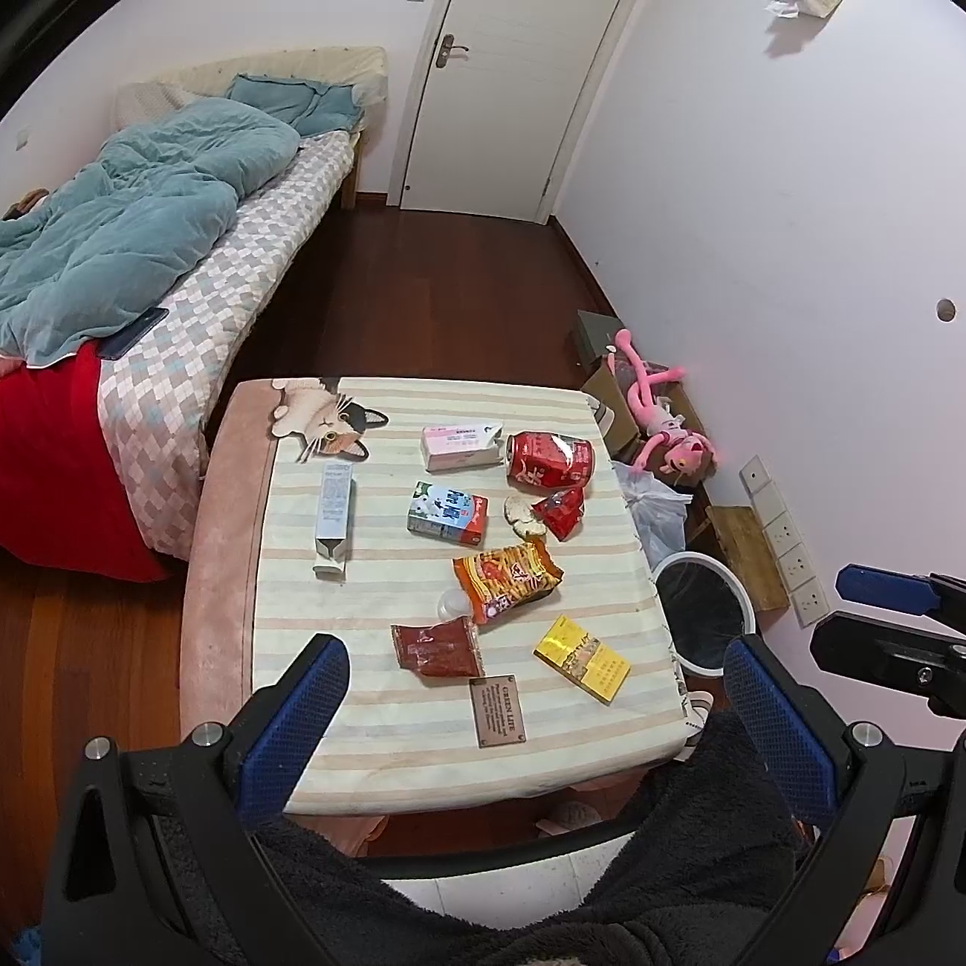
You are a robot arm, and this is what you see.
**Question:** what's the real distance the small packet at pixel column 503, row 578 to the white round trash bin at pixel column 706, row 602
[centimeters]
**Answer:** 58 cm

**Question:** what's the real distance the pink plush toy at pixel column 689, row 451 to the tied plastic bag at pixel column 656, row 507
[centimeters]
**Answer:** 16 cm

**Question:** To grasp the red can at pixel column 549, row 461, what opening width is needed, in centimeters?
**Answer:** I'd estimate 7 cm.

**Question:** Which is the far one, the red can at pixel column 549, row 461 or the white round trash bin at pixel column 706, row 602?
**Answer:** The white round trash bin is the farther one.

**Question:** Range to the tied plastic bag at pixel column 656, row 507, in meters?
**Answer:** 1.07 m or so.

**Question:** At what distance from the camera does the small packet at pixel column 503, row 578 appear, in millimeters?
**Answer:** The camera is 501 mm from the small packet at pixel column 503, row 578.

